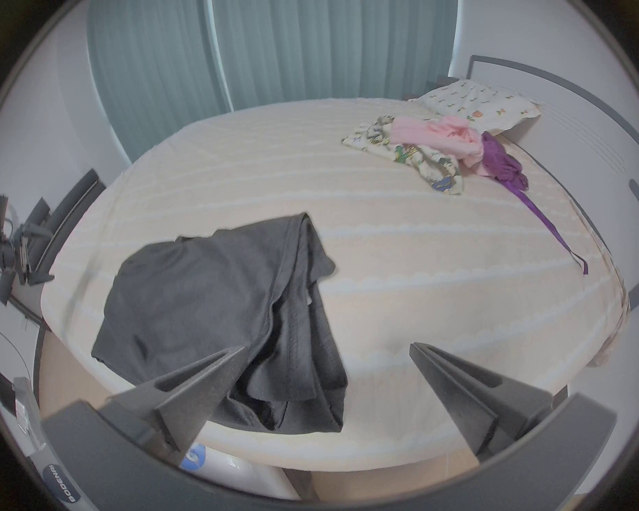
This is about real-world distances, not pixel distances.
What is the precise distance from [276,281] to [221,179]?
302 millimetres

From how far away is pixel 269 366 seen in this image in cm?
12.6

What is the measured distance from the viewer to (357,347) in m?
0.15

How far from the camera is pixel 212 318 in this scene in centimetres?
14.7

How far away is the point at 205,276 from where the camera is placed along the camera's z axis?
0.17 m

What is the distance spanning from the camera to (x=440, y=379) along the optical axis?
5.8 cm

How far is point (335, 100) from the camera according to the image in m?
0.85

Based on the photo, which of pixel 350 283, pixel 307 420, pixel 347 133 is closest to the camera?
pixel 307 420

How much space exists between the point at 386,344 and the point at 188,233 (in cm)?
31.5

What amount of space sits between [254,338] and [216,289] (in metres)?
0.07

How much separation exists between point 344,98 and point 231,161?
1328 mm

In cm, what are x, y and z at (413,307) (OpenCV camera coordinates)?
(9.5, 5.2, 16.3)

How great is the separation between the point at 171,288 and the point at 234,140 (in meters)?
0.54

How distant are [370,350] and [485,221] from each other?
0.28 m

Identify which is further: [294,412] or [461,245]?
[461,245]

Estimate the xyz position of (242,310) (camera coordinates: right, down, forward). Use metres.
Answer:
(-0.071, 0.050, 0.152)

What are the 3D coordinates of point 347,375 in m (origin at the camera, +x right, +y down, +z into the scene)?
(0.023, 0.101, 0.132)

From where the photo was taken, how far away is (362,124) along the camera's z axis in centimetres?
48.8

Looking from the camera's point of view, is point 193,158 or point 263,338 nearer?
point 263,338

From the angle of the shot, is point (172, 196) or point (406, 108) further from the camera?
point (406, 108)

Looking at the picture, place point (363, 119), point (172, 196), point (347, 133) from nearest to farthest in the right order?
point (172, 196)
point (347, 133)
point (363, 119)

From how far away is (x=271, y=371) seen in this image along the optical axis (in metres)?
0.12

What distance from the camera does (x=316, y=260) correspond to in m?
0.19
